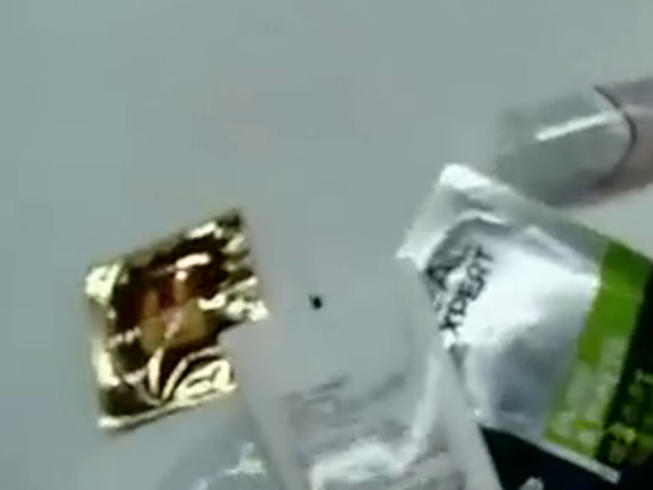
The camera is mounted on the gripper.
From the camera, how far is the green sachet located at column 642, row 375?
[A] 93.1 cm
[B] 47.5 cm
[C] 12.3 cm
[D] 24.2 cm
C

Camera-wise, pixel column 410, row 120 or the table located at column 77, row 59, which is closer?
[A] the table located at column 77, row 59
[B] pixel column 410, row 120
B

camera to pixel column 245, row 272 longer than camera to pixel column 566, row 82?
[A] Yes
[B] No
B

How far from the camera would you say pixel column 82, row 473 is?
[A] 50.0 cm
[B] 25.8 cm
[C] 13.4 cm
C

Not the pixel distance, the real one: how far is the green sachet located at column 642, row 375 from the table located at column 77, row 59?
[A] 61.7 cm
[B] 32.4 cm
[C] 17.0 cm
B

